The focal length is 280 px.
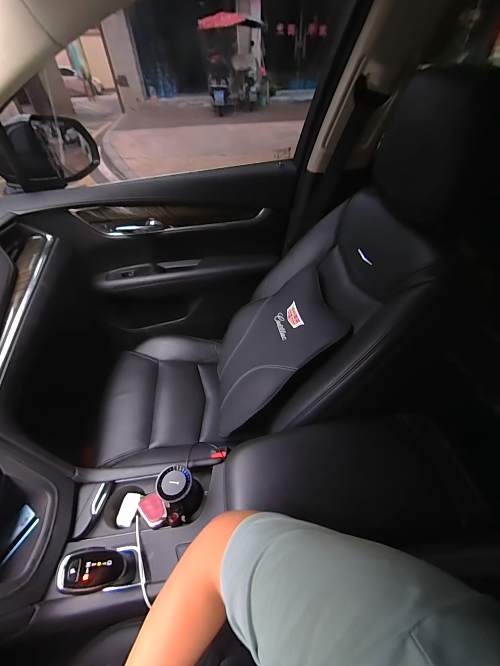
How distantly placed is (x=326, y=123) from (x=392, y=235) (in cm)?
37.1

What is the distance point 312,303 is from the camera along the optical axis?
0.700 m

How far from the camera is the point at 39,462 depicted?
50.7cm

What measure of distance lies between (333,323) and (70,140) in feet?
4.746

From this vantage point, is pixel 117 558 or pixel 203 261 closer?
pixel 117 558

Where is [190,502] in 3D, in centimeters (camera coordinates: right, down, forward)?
(-11.5, 33.2, 52.8)

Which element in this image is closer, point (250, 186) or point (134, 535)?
point (134, 535)

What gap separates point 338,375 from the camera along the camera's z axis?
0.523 meters

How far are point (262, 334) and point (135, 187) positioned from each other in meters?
0.557

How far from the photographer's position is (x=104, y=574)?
0.391 meters

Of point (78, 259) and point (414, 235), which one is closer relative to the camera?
point (414, 235)

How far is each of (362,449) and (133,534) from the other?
0.483 metres

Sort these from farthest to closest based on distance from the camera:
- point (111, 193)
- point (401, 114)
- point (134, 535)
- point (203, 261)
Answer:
1. point (203, 261)
2. point (111, 193)
3. point (401, 114)
4. point (134, 535)

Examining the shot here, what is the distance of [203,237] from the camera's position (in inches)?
40.26

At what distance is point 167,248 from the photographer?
40.76 inches

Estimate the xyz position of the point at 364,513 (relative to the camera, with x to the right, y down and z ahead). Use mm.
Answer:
(254, 404, 601)

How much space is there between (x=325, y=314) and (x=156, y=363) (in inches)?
24.38

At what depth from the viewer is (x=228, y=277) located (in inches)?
37.99

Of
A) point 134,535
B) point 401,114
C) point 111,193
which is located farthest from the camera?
point 111,193

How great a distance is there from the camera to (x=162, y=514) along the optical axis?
0.506 metres

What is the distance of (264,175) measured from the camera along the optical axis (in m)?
0.853

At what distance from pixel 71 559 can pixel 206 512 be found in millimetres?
212

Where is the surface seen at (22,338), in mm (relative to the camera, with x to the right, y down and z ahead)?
(-488, 15, 607)
